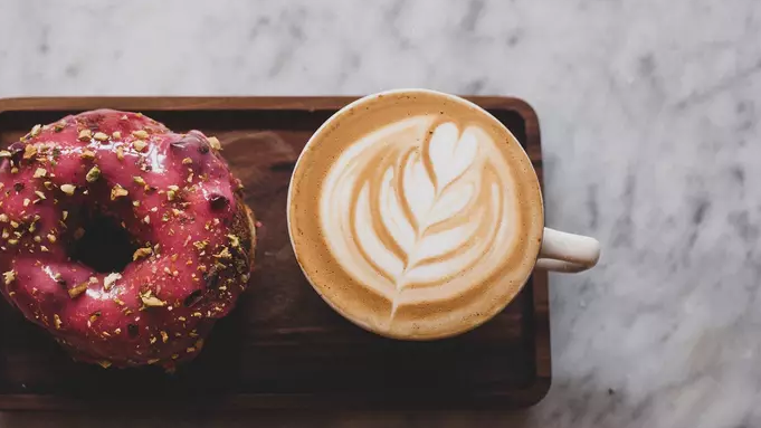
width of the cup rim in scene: 0.094 m
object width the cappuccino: 0.094 m
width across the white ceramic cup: 0.088 m
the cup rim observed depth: 0.558 m
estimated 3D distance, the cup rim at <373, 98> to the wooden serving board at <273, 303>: 0.096 m
